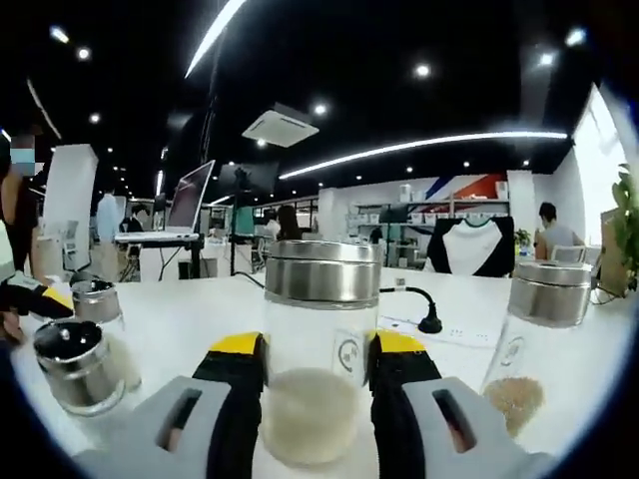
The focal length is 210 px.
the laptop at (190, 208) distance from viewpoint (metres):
0.59
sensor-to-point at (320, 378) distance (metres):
0.07
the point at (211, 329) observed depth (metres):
0.24
